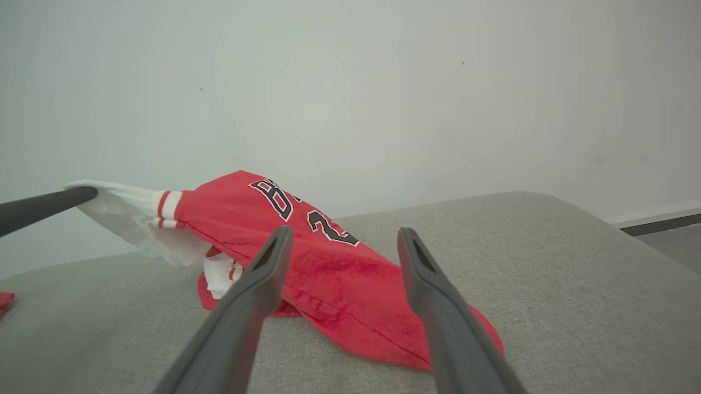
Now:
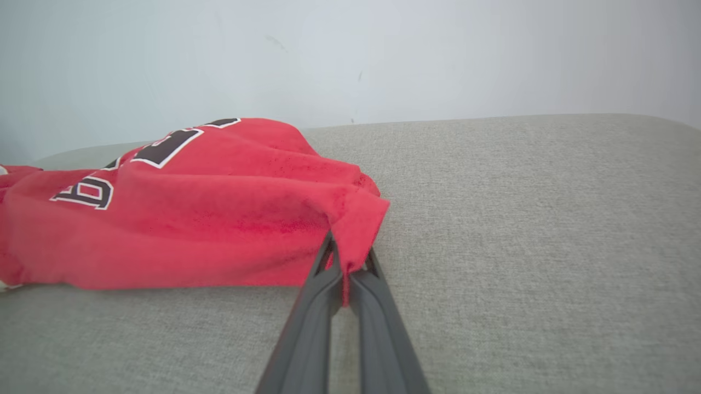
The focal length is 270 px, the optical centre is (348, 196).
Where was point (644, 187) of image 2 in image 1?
[508, 251]
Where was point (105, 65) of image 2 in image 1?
hidden
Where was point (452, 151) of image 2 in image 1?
[382, 241]
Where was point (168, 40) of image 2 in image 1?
[140, 166]
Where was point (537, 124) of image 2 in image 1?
[440, 212]
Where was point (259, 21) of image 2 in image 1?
[223, 148]
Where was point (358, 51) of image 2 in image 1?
[306, 165]
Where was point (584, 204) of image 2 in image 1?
[469, 270]
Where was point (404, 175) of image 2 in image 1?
hidden
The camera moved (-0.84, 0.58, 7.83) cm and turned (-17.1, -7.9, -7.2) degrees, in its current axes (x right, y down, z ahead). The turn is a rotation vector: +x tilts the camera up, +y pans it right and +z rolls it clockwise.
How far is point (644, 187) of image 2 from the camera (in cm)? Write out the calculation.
Match in image 1: (508, 251)
Lens distortion: too large to triangulate
Depth by eye ≈ 17.7 cm
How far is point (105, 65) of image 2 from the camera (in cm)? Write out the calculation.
Match in image 1: hidden, so can't triangulate
Depth by eye ≈ 51.1 cm
